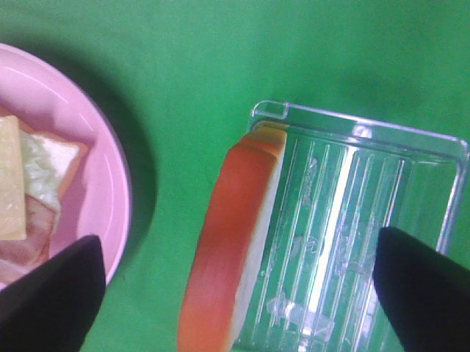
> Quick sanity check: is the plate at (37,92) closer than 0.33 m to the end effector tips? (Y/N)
Y
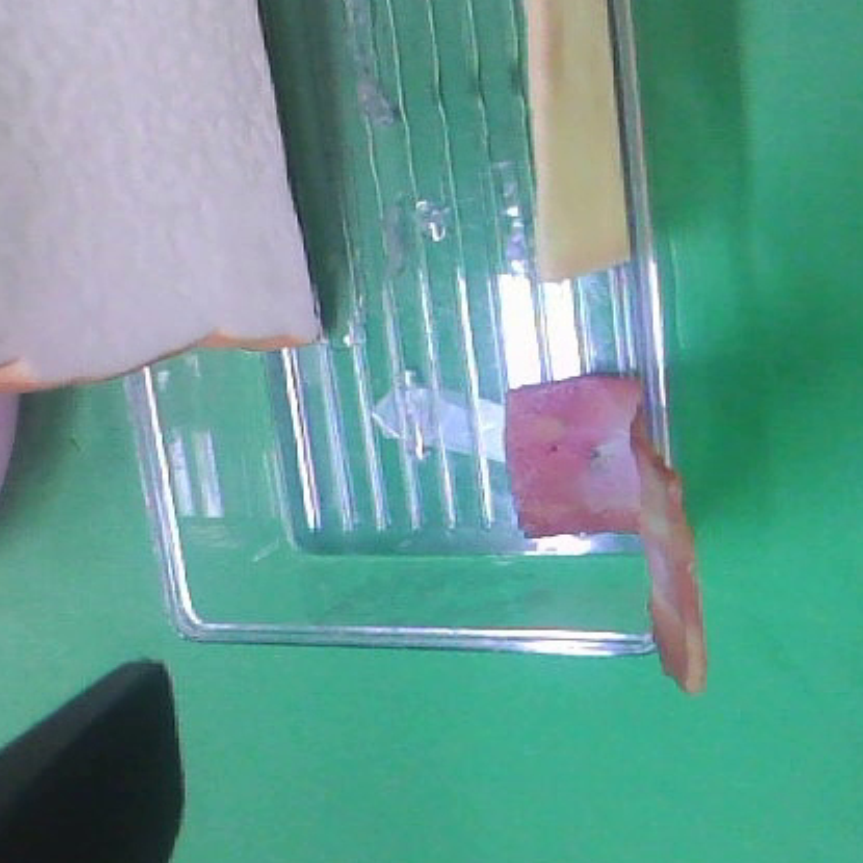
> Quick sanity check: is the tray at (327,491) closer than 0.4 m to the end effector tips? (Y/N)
Y
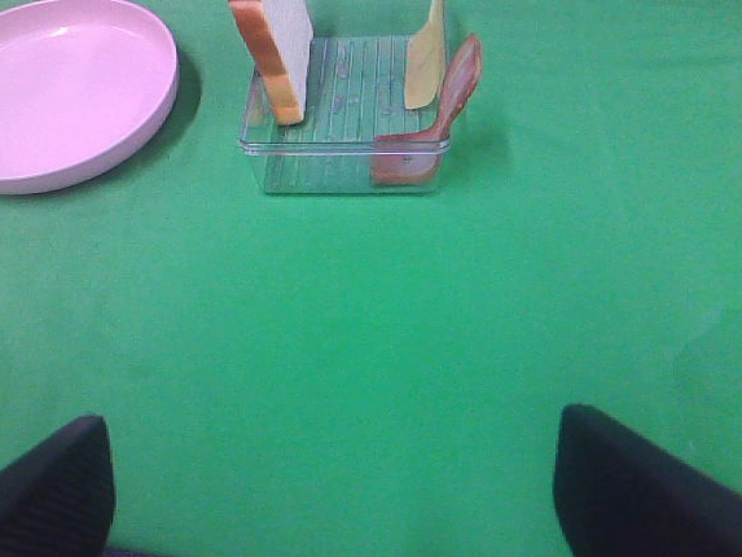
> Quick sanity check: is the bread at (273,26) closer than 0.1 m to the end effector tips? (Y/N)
N
